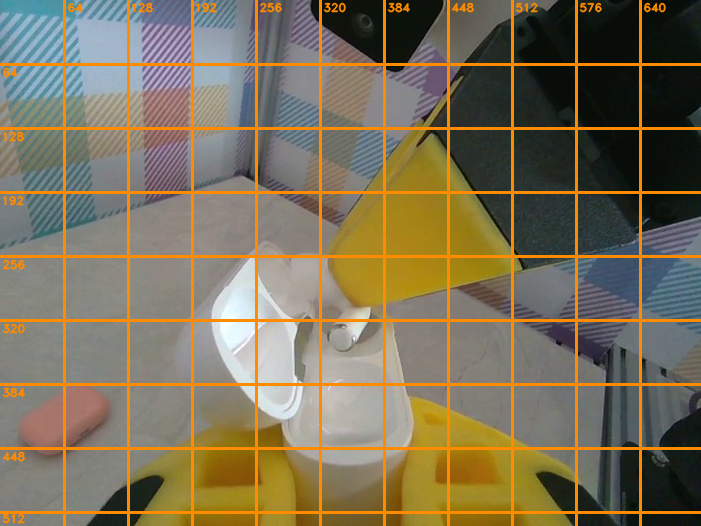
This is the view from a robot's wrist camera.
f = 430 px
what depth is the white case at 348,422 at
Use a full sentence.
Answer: Looking through the camera, the white case at 348,422 is about 6.8 centimeters away.
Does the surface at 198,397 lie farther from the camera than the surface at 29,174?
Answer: Nope.
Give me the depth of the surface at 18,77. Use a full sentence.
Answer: Measured from the camera, the surface at 18,77 is 47.5 centimeters away.
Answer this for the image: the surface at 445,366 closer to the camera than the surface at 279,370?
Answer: Nope.
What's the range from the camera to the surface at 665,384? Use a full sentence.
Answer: From where the picture was taken, the surface at 665,384 is about 62.3 centimeters away.
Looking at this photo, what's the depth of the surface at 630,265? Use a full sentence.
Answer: The camera's distance to the surface at 630,265 comes out to 62.9 centimeters.
